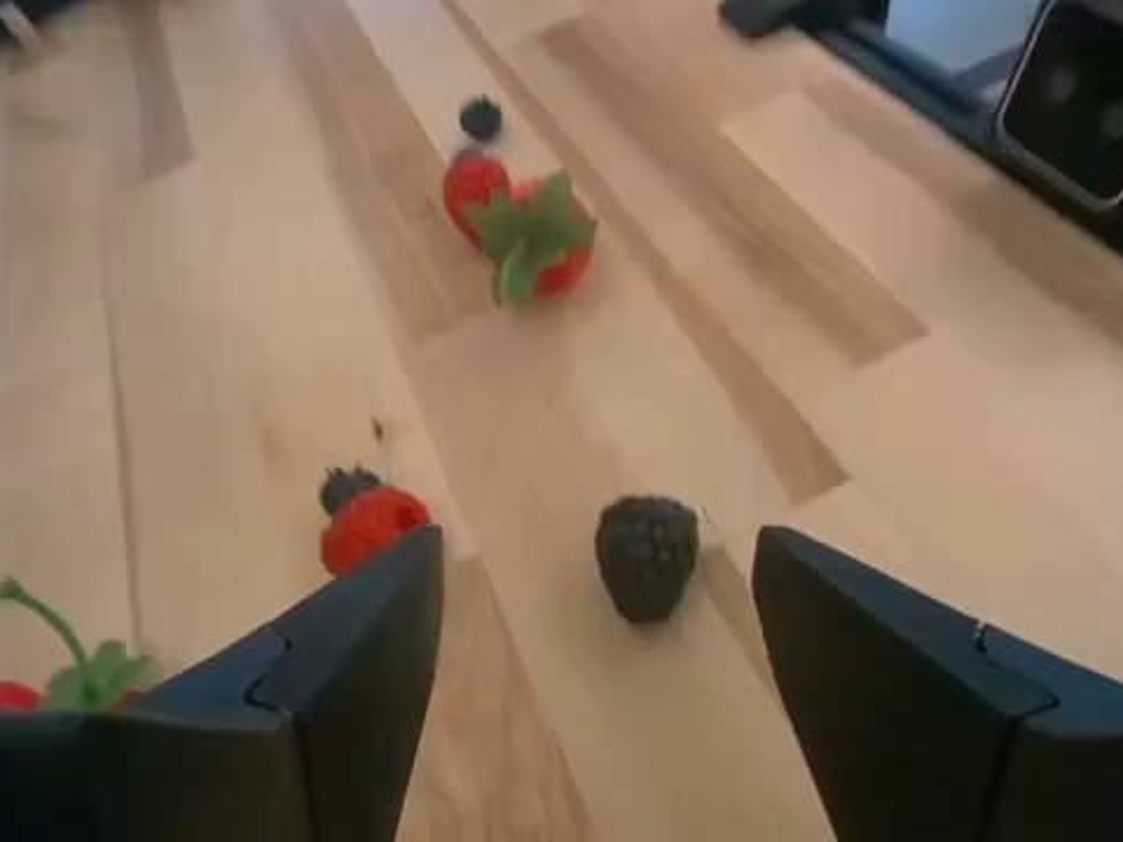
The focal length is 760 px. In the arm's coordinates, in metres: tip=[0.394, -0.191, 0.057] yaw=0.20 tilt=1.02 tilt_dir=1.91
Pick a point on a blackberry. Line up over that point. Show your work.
Blackberry: pixel (649, 525)
Where the gripper would land: (661, 702)
Offset right in the picture ≈ 0.002 m
Offset up in the picture ≈ 0.031 m
Picture right, in the arm's axes = (cos(yaw), sin(yaw)) = (cos(0.20), sin(0.20)) = (0.980, 0.199)
Picture up, in the arm's axes = (-sin(yaw), cos(yaw)) = (-0.199, 0.980)
Move = offset right · picture right + offset up · picture up = 0.002 · (0.980, 0.199) + 0.031 · (-0.199, 0.980) = (-0.004, 0.031) m
Target = tip + move = (0.394, -0.191) + (-0.004, 0.031) = (0.390, -0.160) m
Length of the move = √((-0.004)² + 0.031²) = 0.031 m
Lined up before moving (within 0.02 m)? 0.031 ≥ 0.02, so no
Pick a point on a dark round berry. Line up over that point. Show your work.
Dark round berry: pixel (478, 113)
Where the gripper would land: (661, 702)
Offset right in the picture ≈ -0.045 m
Offset up in the picture ≈ 0.208 m
Picture right, in the arm's axes = (cos(yaw), sin(yaw)) = (cos(0.20), sin(0.20)) = (0.980, 0.199)
Picture up, in the arm's axes = (-sin(yaw), cos(yaw)) = (-0.199, 0.980)
Move = offset right · picture right + offset up · picture up = -0.045 · (0.980, 0.199) + 0.208 · (-0.199, 0.980) = (-0.085, 0.195) m
Target = tip + move = (0.394, -0.191) + (-0.085, 0.195) = (0.309, 0.004) m
Length of the move = √((-0.085)² + 0.195²) = 0.213 m
Lined up before moving (within 0.02 m)? 0.213 ≥ 0.02, so no
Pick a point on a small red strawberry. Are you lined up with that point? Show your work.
Small red strawberry: pixel (478, 167)
Where the gripper would land: (661, 702)
Offset right in the picture ≈ -0.040 m
Offset up in the picture ≈ 0.162 m
Picture right, in the arm's axes = (cos(yaw), sin(yaw)) = (cos(0.20), sin(0.20)) = (0.980, 0.199)
Picture up, in the arm's axes = (-sin(yaw), cos(yaw)) = (-0.199, 0.980)
Move = offset right · picture right + offset up · picture up = -0.040 · (0.980, 0.199) + 0.162 · (-0.199, 0.980) = (-0.071, 0.151) m
Target = tip + move = (0.394, -0.191) + (-0.071, 0.151) = (0.323, -0.040) m
Length of the move = √((-0.071)² + 0.151²) = 0.167 m
Lined up (within 0.02 m)? 0.167 ≥ 0.02, so no
